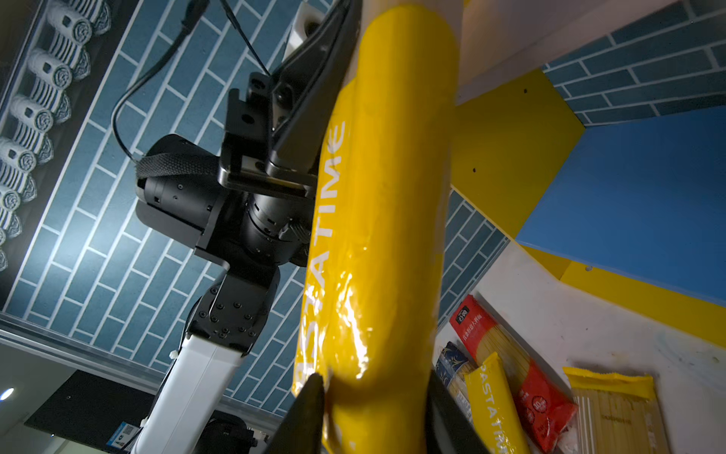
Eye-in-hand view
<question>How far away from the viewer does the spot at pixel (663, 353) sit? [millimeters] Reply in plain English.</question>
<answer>The camera is separated from the spot at pixel (663, 353) by 325 mm.</answer>
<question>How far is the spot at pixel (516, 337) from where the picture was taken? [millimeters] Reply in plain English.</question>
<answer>Along the camera's viewing axis, the spot at pixel (516, 337) is 485 mm out.</answer>
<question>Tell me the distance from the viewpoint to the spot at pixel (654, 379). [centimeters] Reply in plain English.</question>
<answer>The camera is separated from the spot at pixel (654, 379) by 32.0 cm.</answer>
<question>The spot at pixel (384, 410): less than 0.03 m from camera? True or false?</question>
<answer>False.</answer>
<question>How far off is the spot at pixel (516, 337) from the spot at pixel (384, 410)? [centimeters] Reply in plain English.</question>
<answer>From the spot at pixel (384, 410) to the spot at pixel (516, 337) it is 51.1 cm.</answer>
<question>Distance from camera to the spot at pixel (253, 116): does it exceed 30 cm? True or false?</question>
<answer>False.</answer>
